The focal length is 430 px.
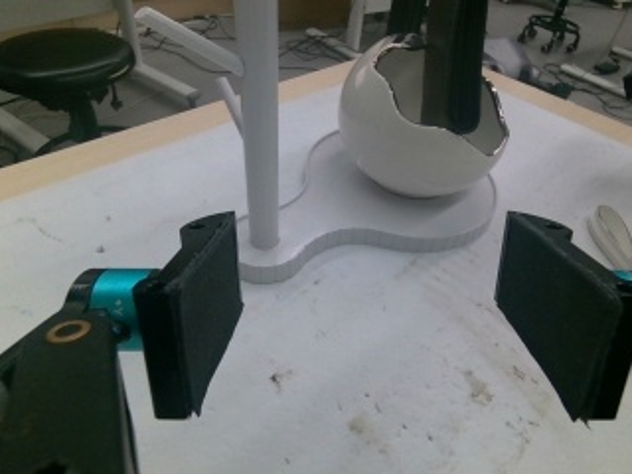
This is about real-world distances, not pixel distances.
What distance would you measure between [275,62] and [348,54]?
219.7 cm

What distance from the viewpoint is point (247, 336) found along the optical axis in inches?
10.19

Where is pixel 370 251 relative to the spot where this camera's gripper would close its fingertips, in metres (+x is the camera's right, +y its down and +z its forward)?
(0.027, 0.004, 0.207)

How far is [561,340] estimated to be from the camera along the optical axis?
82 mm

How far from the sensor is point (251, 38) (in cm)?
20.3

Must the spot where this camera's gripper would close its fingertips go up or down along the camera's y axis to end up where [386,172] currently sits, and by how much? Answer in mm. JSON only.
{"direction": "up", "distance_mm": 55}

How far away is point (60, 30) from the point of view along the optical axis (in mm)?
1069

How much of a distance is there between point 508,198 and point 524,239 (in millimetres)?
318

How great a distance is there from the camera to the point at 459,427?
8.94 inches

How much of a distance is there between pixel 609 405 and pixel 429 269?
240 millimetres

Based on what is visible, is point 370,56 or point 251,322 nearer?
point 251,322

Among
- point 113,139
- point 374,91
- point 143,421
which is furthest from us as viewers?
point 113,139

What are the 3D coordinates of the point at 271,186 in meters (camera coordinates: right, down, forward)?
(-0.027, -0.031, 0.264)

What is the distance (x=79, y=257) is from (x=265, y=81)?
18.1cm

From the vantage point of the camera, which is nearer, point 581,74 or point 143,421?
point 143,421

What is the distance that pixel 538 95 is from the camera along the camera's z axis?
22.74 inches

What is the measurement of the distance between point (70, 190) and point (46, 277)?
0.303 ft

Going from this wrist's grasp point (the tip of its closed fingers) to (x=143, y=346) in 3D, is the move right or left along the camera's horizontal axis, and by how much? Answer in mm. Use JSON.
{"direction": "left", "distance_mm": 44}

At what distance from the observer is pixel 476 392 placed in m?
0.243

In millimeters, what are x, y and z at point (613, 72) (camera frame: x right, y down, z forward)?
(1800, -999, 2507)

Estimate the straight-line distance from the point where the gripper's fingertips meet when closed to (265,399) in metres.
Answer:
0.148

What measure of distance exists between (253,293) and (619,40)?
3672mm

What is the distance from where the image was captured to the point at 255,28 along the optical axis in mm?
200

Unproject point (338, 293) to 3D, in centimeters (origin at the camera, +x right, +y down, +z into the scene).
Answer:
(1.6, 3.8, 28.8)

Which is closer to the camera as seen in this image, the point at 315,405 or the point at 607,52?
the point at 315,405

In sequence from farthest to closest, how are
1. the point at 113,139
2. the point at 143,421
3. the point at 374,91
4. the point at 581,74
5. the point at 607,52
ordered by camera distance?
the point at 607,52
the point at 581,74
the point at 113,139
the point at 374,91
the point at 143,421

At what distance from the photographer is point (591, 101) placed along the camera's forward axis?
215.6 centimetres
